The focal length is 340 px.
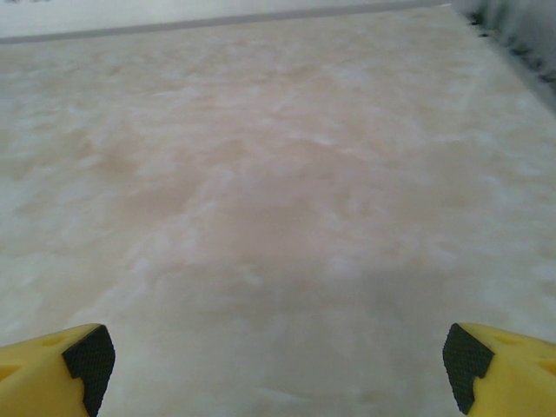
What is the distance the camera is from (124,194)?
23.3cm

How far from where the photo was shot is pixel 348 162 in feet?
0.788

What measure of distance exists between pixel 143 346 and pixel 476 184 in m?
0.220

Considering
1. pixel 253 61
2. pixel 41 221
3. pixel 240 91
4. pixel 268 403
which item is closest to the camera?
pixel 268 403

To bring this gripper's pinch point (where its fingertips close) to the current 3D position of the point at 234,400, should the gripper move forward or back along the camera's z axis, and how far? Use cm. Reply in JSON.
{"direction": "forward", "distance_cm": 5.8}

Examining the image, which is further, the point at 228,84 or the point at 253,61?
the point at 253,61

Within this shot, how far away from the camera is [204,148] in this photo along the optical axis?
25.8 cm

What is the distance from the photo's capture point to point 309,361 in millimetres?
160

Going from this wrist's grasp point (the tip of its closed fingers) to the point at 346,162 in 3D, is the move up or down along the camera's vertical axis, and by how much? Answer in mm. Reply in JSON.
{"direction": "up", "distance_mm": 71}

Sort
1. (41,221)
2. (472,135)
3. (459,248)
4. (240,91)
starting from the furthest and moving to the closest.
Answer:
1. (240,91)
2. (472,135)
3. (41,221)
4. (459,248)

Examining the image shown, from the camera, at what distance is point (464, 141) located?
248 millimetres

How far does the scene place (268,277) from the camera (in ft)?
0.617

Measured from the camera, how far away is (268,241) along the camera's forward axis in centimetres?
20.3

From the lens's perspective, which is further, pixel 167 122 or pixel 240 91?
pixel 240 91

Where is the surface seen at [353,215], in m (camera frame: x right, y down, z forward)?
(0.046, 0.002, 0.211)

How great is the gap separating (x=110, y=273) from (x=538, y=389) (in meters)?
0.196

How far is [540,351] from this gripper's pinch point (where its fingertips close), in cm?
6.0

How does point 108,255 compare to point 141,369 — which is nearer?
point 141,369

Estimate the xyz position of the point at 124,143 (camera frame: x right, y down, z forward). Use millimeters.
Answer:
(-120, -54, 266)

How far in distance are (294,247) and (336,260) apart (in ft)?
0.082

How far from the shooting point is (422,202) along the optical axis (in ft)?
0.704

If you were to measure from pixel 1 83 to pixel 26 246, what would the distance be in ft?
0.741

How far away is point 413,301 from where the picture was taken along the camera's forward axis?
175mm

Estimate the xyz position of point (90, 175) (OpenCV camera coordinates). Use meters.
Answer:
(-0.136, -0.027, 0.247)

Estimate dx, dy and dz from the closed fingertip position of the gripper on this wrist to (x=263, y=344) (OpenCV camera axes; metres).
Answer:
(-0.008, 0.029, 0.072)

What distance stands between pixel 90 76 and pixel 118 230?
206mm

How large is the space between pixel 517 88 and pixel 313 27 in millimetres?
210
